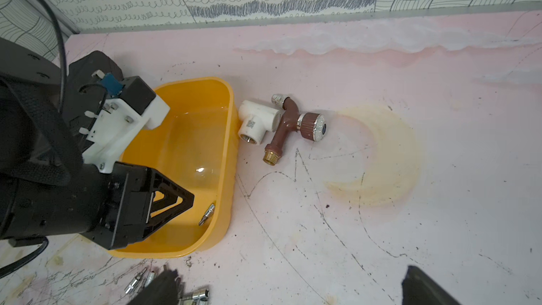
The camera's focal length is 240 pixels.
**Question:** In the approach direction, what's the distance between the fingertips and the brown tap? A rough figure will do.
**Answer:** 254 millimetres

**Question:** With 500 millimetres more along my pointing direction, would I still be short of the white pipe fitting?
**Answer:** no

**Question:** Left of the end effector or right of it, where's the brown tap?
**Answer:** right

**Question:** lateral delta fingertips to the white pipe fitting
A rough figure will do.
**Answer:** left 43 millimetres

